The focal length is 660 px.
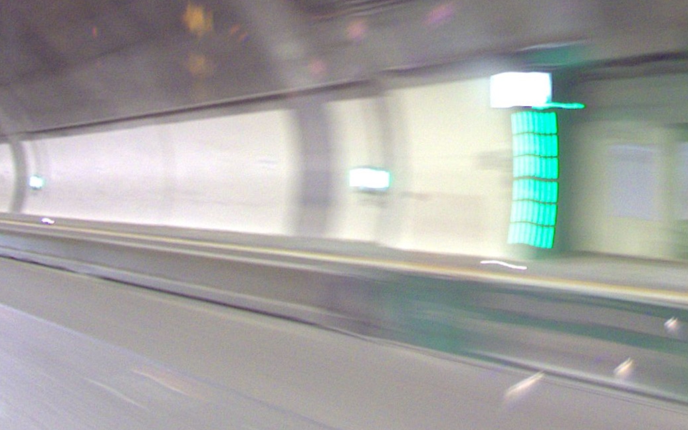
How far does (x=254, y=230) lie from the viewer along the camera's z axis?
55.6 ft

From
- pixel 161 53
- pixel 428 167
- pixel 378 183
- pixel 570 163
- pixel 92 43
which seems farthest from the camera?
pixel 92 43

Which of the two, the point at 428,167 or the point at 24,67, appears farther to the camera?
the point at 24,67

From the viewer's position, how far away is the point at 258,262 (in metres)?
11.9

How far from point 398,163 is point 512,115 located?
9.41 feet

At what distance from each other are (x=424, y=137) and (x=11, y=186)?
2512 centimetres

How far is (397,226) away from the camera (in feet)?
41.4

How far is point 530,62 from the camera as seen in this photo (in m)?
10.0

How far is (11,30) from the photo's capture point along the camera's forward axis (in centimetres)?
2230

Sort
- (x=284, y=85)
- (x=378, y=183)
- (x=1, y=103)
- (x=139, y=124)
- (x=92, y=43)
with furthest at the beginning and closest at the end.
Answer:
1. (x=1, y=103)
2. (x=139, y=124)
3. (x=92, y=43)
4. (x=284, y=85)
5. (x=378, y=183)

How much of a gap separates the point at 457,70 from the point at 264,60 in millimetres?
5738

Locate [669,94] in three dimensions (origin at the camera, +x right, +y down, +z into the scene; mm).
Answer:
(5087, -1832, 9735)

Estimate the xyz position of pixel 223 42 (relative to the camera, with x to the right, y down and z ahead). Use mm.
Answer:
(-2807, -3974, 15955)

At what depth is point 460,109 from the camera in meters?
11.4

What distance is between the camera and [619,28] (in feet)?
28.2

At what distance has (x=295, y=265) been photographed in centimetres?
1137

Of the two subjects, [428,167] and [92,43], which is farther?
[92,43]

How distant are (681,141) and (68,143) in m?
22.4

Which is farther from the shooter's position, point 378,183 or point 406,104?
point 378,183

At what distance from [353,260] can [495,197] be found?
2.67 metres

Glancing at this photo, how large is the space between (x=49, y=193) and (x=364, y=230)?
1842cm

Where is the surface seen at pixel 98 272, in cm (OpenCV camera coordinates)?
(-359, 81, 1056)

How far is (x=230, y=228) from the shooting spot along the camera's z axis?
17819 millimetres
